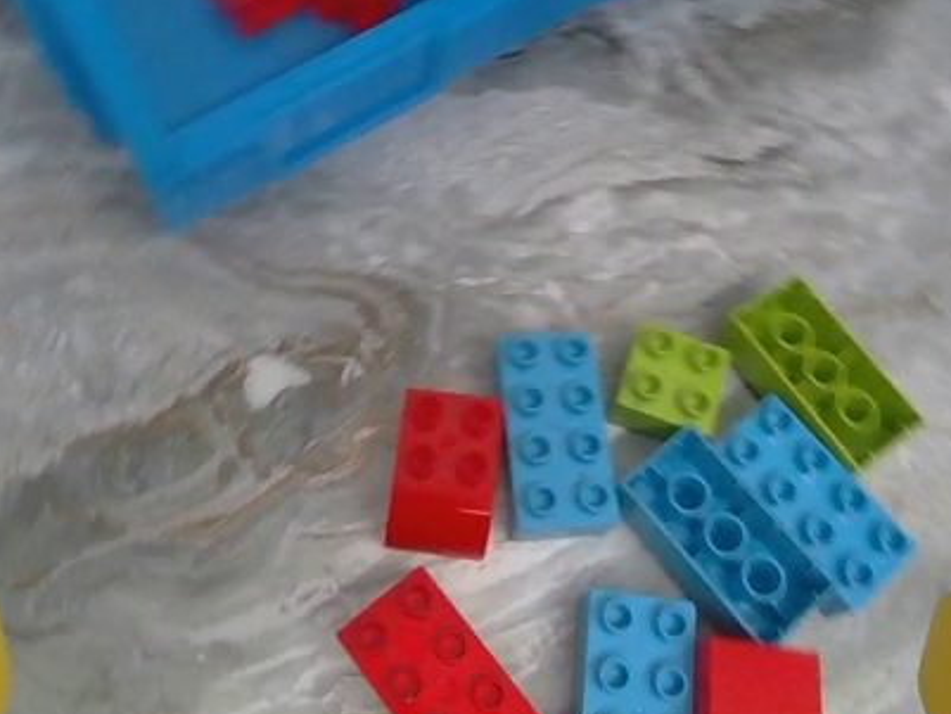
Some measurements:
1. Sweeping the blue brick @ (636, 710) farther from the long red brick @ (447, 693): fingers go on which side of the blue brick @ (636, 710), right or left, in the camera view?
Left
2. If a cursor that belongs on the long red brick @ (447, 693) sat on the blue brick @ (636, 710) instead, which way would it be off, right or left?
Right
